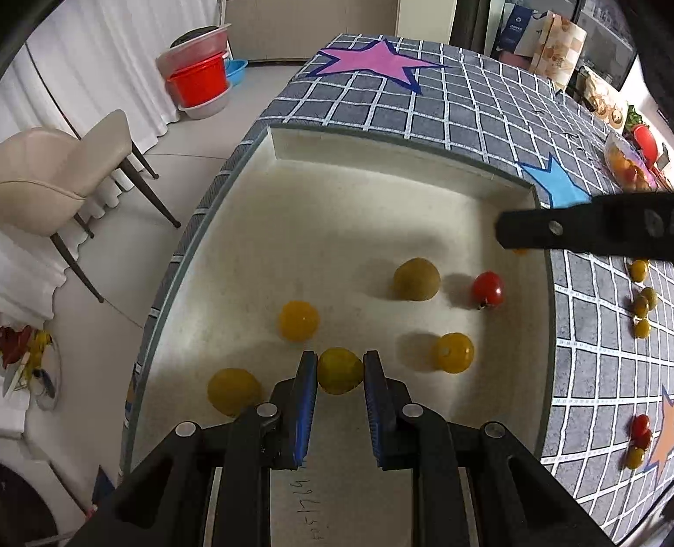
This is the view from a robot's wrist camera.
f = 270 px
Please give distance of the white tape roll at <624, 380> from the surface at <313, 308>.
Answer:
I can't tell, because I don't see any white tape roll.
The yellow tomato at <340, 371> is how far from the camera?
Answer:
11.1cm
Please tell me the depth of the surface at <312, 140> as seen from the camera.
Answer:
18.4cm
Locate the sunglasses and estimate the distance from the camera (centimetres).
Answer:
I can't tell, because I don't see any sunglasses.
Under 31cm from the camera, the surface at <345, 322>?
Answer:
Yes
